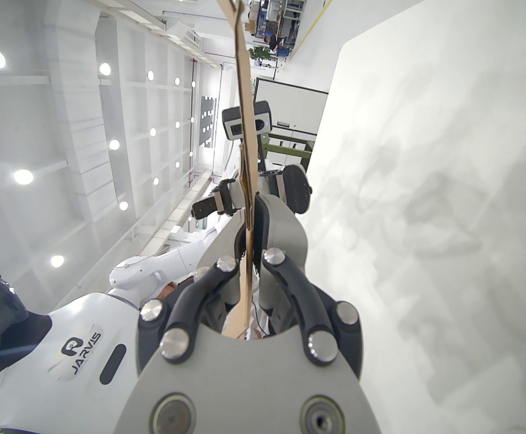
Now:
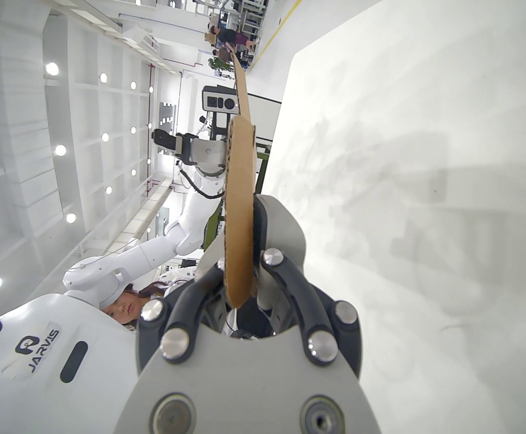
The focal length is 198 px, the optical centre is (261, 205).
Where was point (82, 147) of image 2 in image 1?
[133, 141]
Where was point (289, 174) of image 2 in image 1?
[332, 184]
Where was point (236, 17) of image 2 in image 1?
[277, 3]
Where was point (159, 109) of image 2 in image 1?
[201, 103]
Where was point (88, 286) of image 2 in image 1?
[130, 286]
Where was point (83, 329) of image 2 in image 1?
[123, 332]
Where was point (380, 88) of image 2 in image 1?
[464, 96]
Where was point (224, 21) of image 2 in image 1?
[265, 8]
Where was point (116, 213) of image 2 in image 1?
[162, 201]
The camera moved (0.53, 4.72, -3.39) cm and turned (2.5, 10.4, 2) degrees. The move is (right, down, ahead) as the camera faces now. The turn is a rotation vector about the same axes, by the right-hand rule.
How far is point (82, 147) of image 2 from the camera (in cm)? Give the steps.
In image 1: (133, 141)
Lens distortion: too large to triangulate
Depth ≈ 419.1 cm
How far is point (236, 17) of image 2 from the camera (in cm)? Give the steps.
In image 1: (277, 3)
Lens distortion: too large to triangulate
Depth ≈ 392.8 cm
